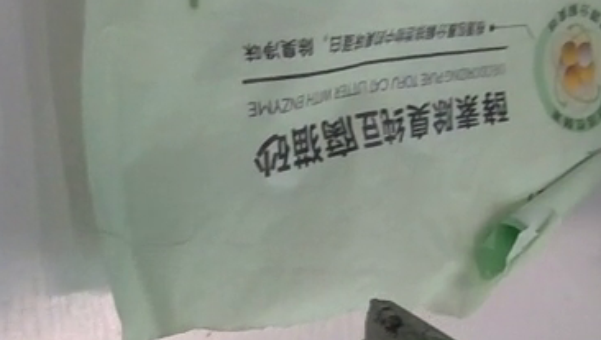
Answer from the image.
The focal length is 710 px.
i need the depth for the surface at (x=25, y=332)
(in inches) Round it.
7

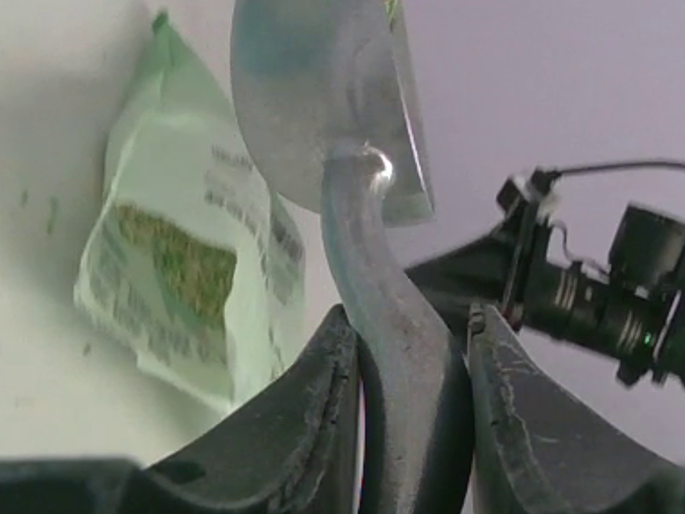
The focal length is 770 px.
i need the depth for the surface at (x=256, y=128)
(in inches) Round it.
7

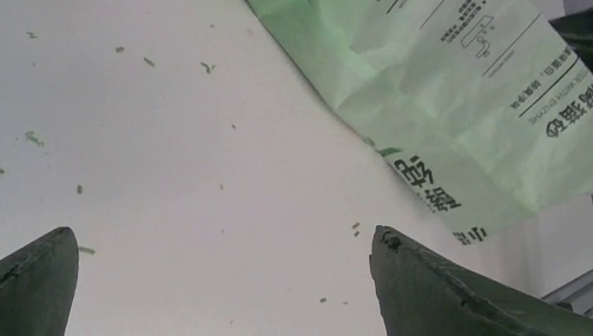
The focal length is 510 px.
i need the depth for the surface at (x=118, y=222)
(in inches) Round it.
10

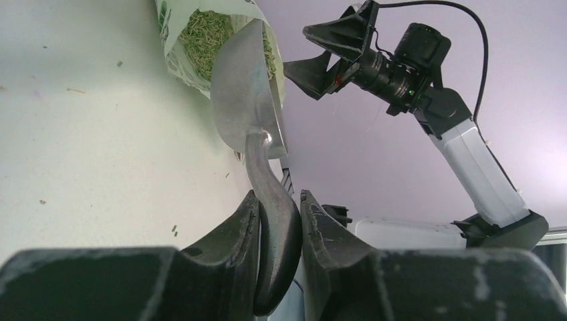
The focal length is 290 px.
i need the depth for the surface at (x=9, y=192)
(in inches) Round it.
6

